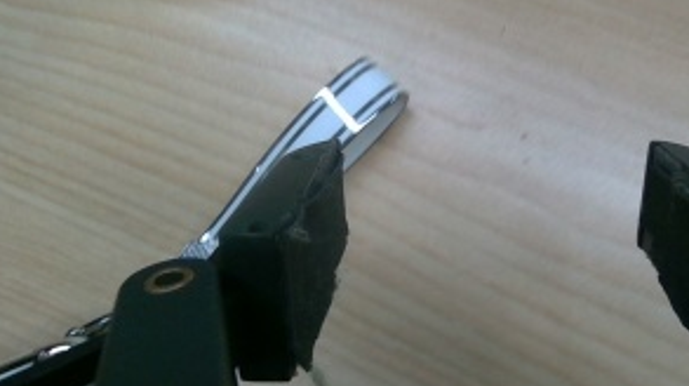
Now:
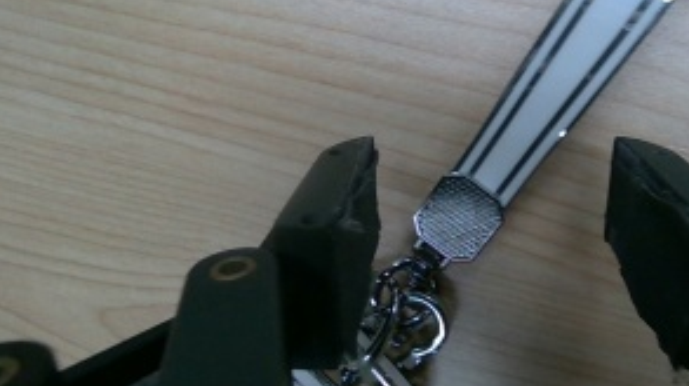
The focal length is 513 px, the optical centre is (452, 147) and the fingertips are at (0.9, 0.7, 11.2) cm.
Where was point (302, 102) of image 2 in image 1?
[111, 176]
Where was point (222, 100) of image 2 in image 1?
[48, 164]
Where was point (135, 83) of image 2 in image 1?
out of view
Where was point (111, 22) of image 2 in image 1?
out of view
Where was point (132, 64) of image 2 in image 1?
out of view
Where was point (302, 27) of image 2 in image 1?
[125, 121]
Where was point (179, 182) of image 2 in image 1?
out of view
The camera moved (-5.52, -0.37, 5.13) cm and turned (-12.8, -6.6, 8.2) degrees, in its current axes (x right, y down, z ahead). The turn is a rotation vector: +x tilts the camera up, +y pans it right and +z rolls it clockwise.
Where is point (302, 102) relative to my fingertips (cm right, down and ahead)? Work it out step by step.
Same point in image 1: (111, 176)
Lens distortion: small
Corrected for the turn = (111, 176) rotated by (12.8, 6.6, -8.2) degrees = (189, 104)
Disparity in x = 189 - 302 = -113 px
Pixels from centre = 189 - 452 = -263 px
Depth = (focal length * move right - pixels from centre * move ahead) / disparity = (513 * (-5.52) - (-263) * 5.13) / (-113) = (-2831.76 - (-1349.19)) / (-113) = -1482.57 / (-113) = 13.1 cm
Right of the camera = (x - centre x) * depth / focal length = (302 - 452) * 13.1 / 513 = -3.8 cm
Down from the camera = (y - centre y) * depth / focal length = (102 - 147) * 13.1 / 513 = -1.1 cm
Offset = (right, down, depth) - fingertips = (-3.8, -1.1, 13.1) - (0.9, 0.7, 11.2) = (-4.7, -1.8, 1.9) cm
Would closing now pinch that exact spot? no
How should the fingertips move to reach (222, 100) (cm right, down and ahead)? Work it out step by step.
Same point in image 1: (48, 164)
Lens distortion: small
Corrected for the turn = (48, 164) rotated by (12.8, 6.6, -8.2) degrees = (132, 102)
Disparity in x = 132 - 222 = -90 px
Pixels from centre = 132 - 452 = -320 px
Depth = (focal length * move right - pixels from centre * move ahead) / disparity = (513 * (-5.52) - (-320) * 5.13) / (-90) = (-2831.76 - (-1641.6)) / (-90) = -1190.16 / (-90) = 13.2 cm
Right of the camera = (x - centre x) * depth / focal length = (222 - 452) * 13.2 / 513 = -5.9 cm
Down from the camera = (y - centre y) * depth / focal length = (100 - 147) * 13.2 / 513 = -1.2 cm
Offset = (right, down, depth) - fingertips = (-5.9, -1.2, 13.2) - (0.9, 0.7, 11.2) = (-6.8, -1.9, 2.0) cm
Would closing now pinch that exact spot? no
